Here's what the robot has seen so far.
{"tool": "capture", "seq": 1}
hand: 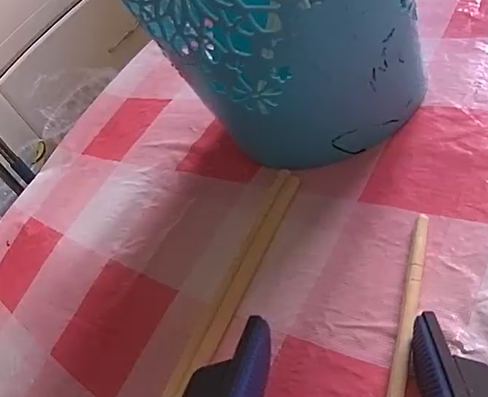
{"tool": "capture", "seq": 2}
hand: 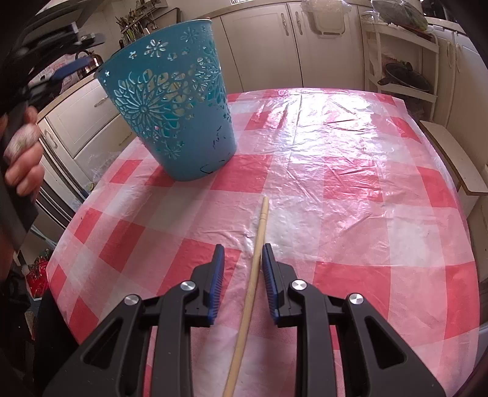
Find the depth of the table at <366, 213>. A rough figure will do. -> roughly 12 centimetres
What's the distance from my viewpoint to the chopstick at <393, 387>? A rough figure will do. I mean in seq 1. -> roughly 11 centimetres
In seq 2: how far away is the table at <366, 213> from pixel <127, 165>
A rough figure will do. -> roughly 35 centimetres
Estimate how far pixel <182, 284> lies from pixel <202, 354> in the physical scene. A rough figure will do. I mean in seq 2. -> roughly 6 centimetres
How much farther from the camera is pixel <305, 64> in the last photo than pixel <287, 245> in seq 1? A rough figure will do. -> 60 centimetres
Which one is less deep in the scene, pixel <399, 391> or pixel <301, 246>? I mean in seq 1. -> pixel <399, 391>
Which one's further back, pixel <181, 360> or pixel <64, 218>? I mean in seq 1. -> pixel <64, 218>
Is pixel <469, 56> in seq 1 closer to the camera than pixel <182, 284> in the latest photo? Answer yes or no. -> no
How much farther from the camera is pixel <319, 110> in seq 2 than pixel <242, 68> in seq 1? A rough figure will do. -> 9 centimetres
